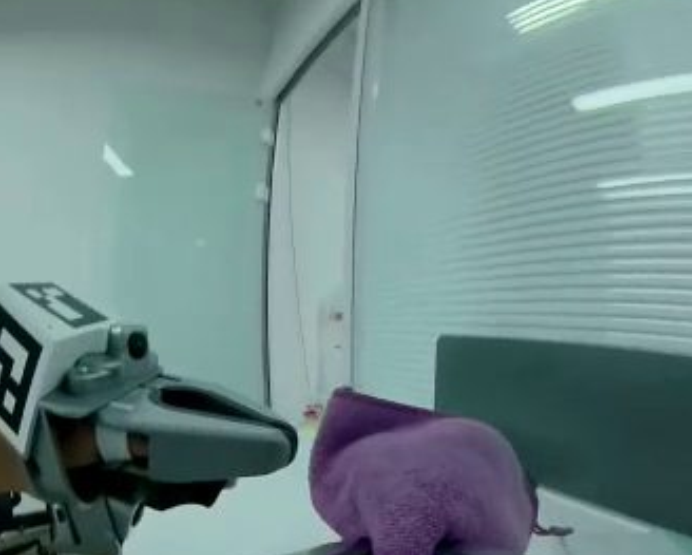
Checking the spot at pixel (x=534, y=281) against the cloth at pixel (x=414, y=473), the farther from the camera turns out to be the spot at pixel (x=534, y=281).
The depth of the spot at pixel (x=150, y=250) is 166.8 cm.
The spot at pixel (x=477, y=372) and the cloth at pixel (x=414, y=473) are 50.7 cm apart.
